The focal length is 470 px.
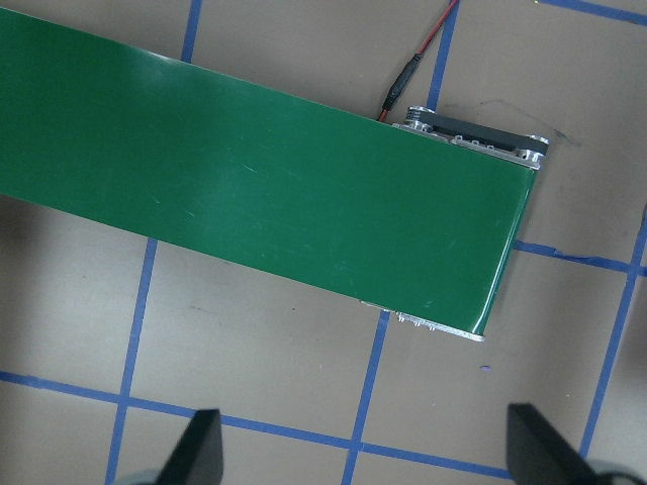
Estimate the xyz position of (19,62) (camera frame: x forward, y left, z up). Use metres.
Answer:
(0.385, 0.257, 0.147)

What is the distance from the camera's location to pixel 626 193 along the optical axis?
46.7 centimetres

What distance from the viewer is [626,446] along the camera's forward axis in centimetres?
49.3

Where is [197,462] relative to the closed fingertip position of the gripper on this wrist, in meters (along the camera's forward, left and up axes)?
(-0.041, 0.044, 0.003)

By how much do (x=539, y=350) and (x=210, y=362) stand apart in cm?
33.9

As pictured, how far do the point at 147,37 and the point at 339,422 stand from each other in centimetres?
43.0

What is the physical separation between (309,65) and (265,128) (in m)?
0.104

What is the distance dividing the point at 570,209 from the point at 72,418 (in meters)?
0.555

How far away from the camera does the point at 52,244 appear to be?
0.466 metres

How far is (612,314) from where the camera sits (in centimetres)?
47.9

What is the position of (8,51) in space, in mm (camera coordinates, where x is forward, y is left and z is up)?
(384, 266, 156)

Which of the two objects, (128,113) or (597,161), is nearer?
(128,113)

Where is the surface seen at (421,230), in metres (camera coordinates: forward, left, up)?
(0.400, -0.078, 0.007)

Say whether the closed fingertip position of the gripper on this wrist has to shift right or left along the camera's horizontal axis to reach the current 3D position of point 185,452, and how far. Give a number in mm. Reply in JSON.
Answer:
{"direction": "left", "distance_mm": 47}

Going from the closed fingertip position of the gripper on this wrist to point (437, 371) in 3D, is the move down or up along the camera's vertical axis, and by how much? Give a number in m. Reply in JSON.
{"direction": "down", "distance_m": 0.076}

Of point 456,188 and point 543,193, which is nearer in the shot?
point 456,188

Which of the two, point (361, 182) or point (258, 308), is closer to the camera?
point (361, 182)

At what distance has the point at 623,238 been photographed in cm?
47.2

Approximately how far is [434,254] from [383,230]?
48 mm

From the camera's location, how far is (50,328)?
1.558 ft

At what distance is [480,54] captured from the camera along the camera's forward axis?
0.454m

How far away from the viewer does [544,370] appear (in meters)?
0.484

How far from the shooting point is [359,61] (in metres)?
0.453

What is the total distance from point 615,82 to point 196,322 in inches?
18.93

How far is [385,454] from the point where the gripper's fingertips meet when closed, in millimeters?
374
